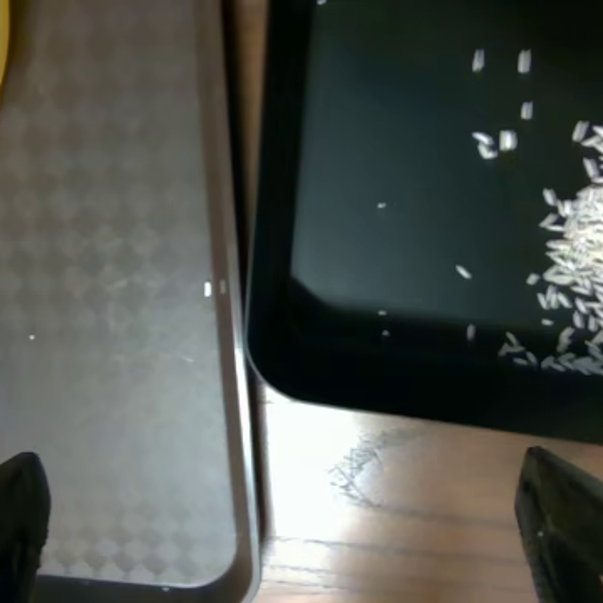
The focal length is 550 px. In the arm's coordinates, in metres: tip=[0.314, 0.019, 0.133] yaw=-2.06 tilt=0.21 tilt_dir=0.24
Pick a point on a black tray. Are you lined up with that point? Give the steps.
Black tray: pixel (379, 101)
Going straight down, the gripper lands at: (321, 293)
Offset right in the picture ≈ 0.020 m
Offset up in the picture ≈ 0.077 m
Picture right, in the arm's axes = (cos(yaw), sin(yaw)) = (cos(-2.06), sin(-2.06)) = (-0.470, -0.883)
Picture up, in the arm's axes = (-sin(yaw), cos(yaw)) = (0.883, -0.470)
Move = offset right × picture right + offset up × picture up = 0.020 × (-0.470, -0.883) + 0.077 × (0.883, -0.470) = (0.059, -0.054) m
Goal = tip + move = (0.314, 0.019) + (0.059, -0.054) = (0.373, -0.035) m
Length of the move = √(0.059² + (-0.054)²) = 0.080 m
Lined up (within 0.02 m)? 0.080 ≥ 0.02, so no
